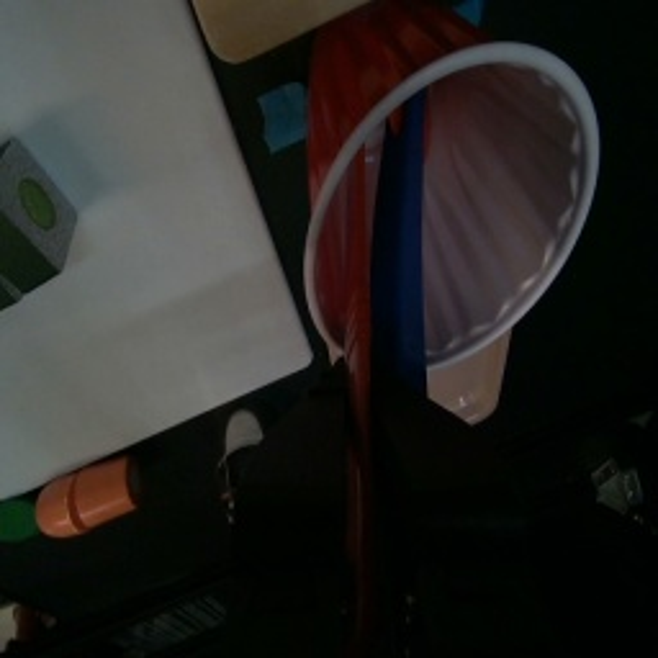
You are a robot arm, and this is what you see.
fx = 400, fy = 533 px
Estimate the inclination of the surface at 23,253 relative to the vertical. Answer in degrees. 89°
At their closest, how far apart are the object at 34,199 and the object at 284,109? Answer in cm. 10.9 centimetres
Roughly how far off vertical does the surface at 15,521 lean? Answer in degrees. 75°
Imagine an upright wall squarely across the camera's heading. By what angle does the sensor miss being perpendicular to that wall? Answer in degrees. 47°
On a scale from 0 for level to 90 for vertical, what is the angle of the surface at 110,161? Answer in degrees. 1°
